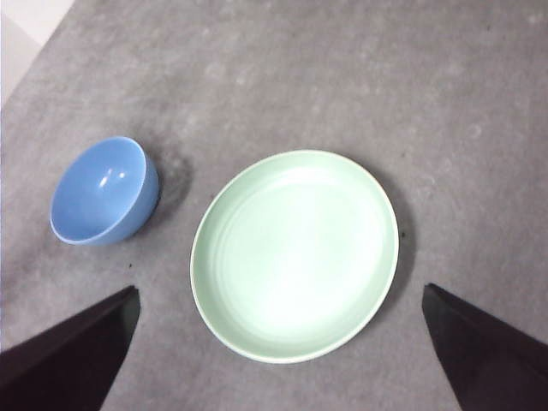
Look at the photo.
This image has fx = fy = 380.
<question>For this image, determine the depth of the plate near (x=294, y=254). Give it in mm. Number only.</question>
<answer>364</answer>
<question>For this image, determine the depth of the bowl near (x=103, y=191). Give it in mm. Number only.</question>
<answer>494</answer>
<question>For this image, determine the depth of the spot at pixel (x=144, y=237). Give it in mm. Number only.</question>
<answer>453</answer>
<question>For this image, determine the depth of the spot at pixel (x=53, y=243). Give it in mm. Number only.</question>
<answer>512</answer>
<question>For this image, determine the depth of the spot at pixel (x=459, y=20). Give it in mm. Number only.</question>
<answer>409</answer>
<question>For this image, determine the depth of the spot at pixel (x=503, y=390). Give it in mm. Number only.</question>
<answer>84</answer>
